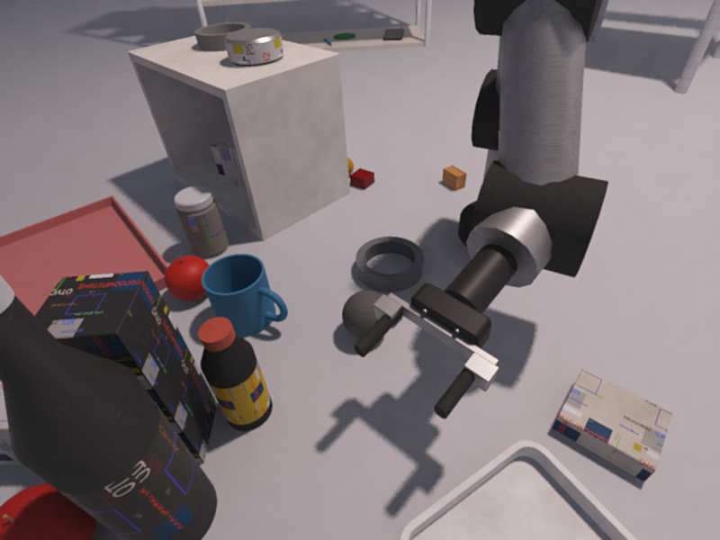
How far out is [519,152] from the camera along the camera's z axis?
413 mm

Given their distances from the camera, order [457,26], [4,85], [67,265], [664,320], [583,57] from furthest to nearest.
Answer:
1. [457,26]
2. [4,85]
3. [67,265]
4. [664,320]
5. [583,57]

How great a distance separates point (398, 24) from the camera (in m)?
1.864

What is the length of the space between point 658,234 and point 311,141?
1.898 ft

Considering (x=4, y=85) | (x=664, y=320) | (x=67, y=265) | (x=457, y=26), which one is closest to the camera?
(x=664, y=320)

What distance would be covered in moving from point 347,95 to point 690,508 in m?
1.159

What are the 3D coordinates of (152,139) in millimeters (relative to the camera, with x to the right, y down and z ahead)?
(-526, -332, 1057)

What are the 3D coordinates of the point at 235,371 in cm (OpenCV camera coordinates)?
(-11.7, 9.5, 39.1)

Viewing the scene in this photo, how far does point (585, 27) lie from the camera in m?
0.392

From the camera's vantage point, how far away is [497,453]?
16.60 inches

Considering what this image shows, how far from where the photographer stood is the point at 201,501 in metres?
0.364

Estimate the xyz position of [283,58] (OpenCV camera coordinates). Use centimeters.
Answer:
(-11.7, -32.6, 64.3)

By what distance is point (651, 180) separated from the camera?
2.589ft

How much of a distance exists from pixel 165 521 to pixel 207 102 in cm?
77.0

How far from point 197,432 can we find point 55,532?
0.126 metres

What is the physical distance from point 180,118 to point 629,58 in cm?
137.3

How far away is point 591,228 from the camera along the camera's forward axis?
15.02 inches

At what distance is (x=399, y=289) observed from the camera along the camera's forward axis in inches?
23.59

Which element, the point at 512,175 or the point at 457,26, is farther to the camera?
the point at 457,26

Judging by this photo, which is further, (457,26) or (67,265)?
(457,26)

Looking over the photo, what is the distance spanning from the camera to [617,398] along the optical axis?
0.431 meters

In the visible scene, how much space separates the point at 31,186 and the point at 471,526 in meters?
1.049
